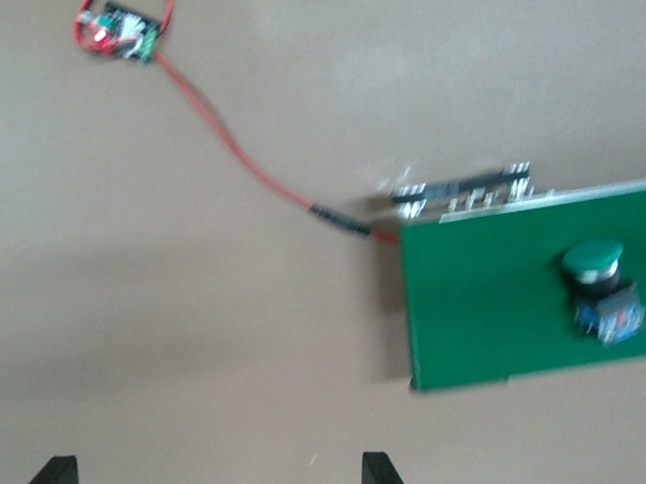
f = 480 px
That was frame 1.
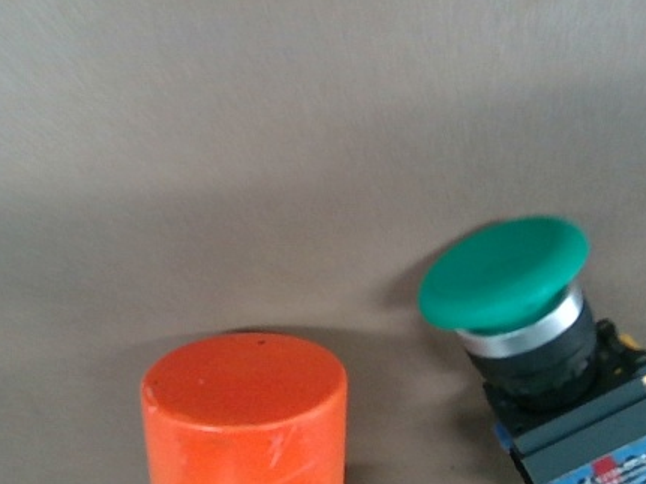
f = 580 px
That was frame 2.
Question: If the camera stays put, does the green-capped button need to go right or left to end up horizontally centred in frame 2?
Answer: left

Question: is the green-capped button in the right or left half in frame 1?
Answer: right

